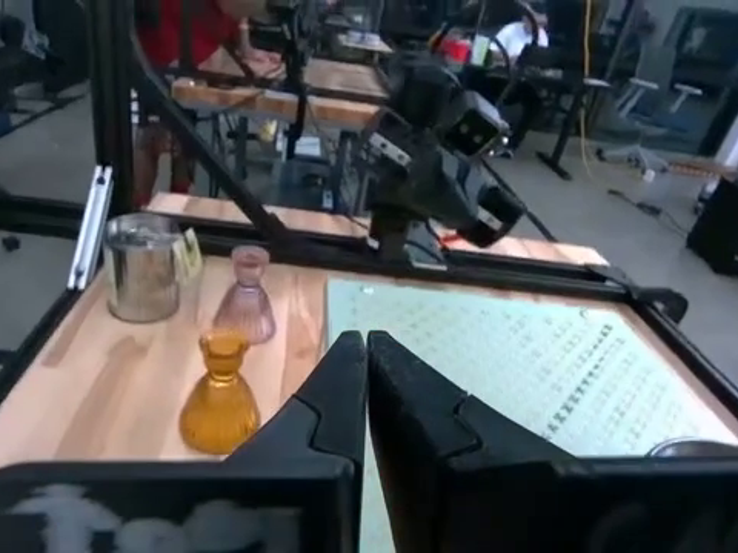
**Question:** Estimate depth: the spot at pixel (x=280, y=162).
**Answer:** 110.1 inches

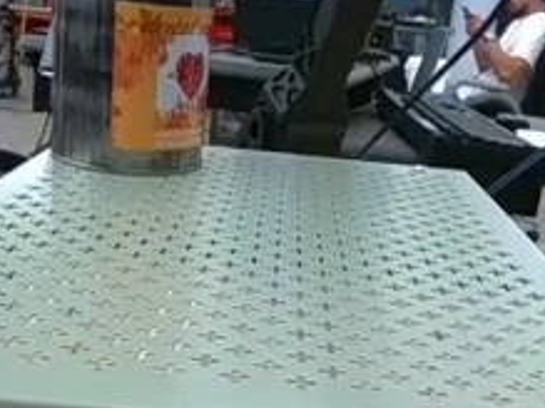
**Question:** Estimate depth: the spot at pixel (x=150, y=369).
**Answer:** 7.6 inches

